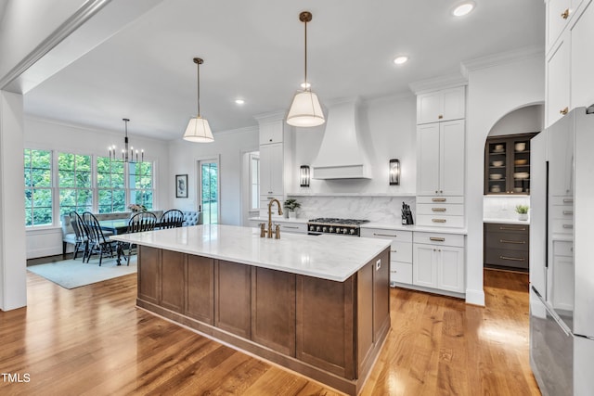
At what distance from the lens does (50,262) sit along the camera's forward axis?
201 inches

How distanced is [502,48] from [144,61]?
383 centimetres

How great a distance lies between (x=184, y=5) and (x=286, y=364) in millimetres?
2863

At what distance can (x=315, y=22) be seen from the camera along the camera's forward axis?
2.44 metres

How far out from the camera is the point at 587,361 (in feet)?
4.31

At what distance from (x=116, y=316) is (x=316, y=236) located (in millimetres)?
2232

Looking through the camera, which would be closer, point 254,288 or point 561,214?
point 561,214

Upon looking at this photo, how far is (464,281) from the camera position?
11.0 ft

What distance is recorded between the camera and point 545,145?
1704mm

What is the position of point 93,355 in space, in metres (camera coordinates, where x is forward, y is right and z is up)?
(2.21, -1.61, -1.25)

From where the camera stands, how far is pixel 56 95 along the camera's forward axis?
168 inches

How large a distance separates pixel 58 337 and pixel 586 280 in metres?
3.78

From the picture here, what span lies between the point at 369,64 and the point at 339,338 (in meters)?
2.89

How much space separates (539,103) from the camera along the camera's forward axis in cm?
296

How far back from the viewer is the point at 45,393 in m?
1.80

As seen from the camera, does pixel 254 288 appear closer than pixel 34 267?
Yes

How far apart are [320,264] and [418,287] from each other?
2.51 metres

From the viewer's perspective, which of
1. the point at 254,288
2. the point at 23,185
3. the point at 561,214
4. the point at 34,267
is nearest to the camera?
the point at 561,214

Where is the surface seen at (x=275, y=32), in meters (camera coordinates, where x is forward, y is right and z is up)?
(2.59, -0.20, 1.53)

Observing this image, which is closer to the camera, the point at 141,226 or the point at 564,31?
the point at 564,31

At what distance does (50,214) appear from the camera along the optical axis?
5750 mm

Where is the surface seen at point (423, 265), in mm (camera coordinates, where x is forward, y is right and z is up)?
(3570, 1617, -865)

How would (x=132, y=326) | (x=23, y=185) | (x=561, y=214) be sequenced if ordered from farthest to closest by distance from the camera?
1. (x=23, y=185)
2. (x=132, y=326)
3. (x=561, y=214)
